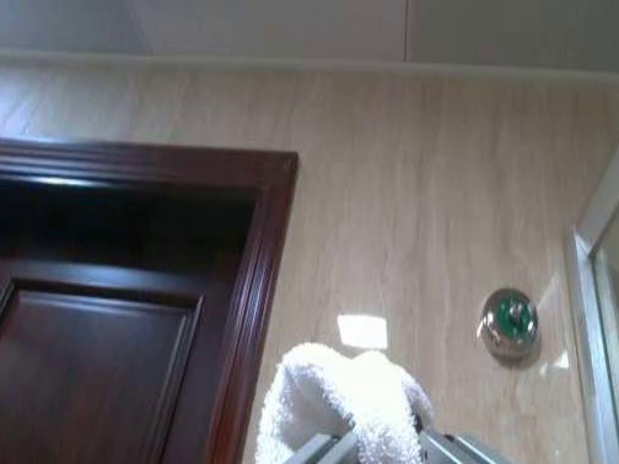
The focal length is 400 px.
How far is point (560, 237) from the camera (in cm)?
74.0
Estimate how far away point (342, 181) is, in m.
0.810
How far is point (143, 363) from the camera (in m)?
0.783
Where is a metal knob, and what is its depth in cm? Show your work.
Pixel: (507, 329)
Endpoints: (479, 325), (537, 325)
Size in pixels = 537 - 479 = 58 px
Physical size ≈ 9.0 cm
Distance = focal length × physical size / size in pixels = 400 × 9.0 / 58 = 62.1 cm
